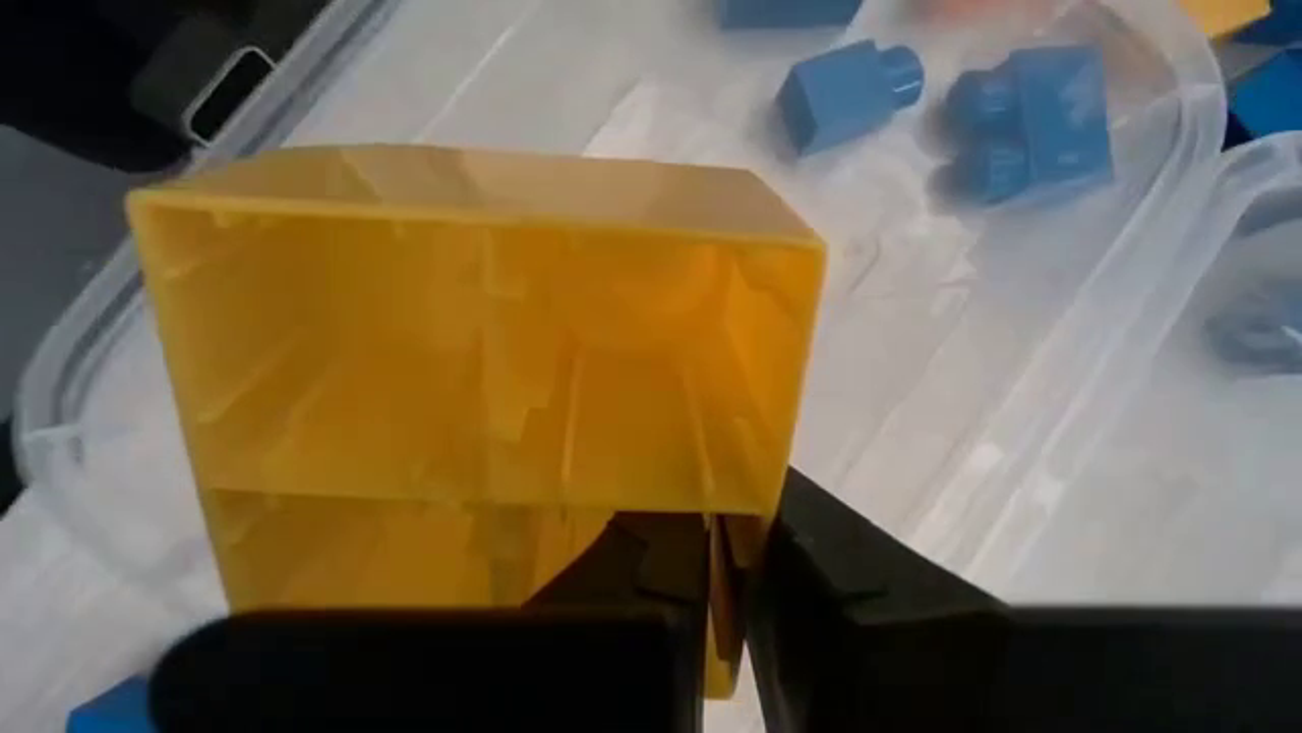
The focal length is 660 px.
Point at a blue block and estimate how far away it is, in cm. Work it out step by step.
Position in the image: (847, 88)
Endpoints: (781, 115), (922, 68)
Apparent span = √((922 - 781)² + (115 - 68)²) = 149 px
True span ≈ 6.4 cm
Distance from the camera = focal length × true span / apparent span = 660 × 6.4 / 149 = 28.3 cm
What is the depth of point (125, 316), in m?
0.290
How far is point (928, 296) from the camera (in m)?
0.315
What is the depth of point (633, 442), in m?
0.076
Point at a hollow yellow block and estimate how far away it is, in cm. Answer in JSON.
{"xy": [485, 334], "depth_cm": 7.2}
